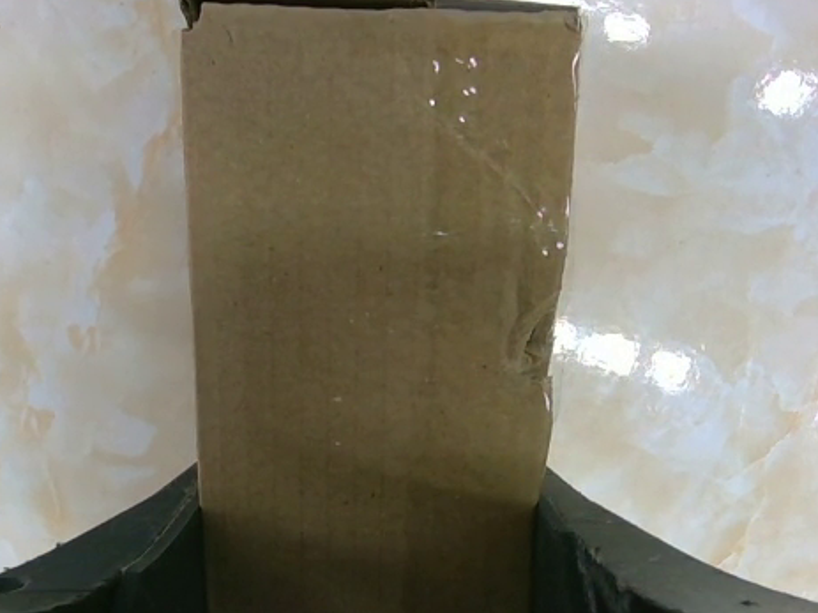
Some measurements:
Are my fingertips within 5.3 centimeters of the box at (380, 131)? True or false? False.
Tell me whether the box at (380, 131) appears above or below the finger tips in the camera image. Above.
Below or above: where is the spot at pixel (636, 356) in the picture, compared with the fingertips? Above.
